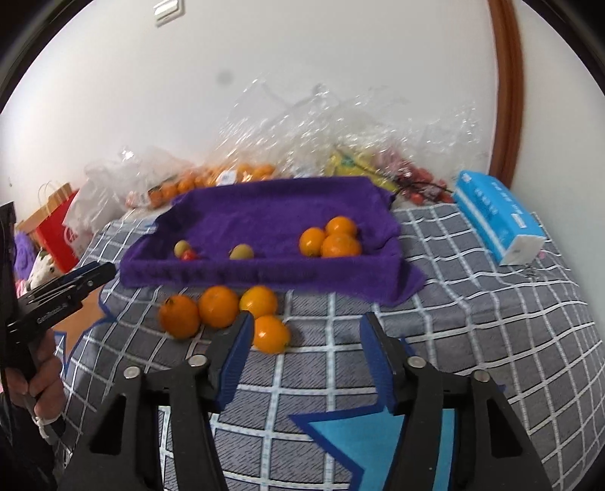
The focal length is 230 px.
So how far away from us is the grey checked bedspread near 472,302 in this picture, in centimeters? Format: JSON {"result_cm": 17.8}
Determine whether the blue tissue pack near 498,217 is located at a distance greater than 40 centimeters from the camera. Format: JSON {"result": false}
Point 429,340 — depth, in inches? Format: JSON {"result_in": 6.7}
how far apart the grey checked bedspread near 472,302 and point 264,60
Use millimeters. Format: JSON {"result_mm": 545}
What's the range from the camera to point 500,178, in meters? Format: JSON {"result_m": 0.419}
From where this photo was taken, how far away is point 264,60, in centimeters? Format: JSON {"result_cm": 35.3}
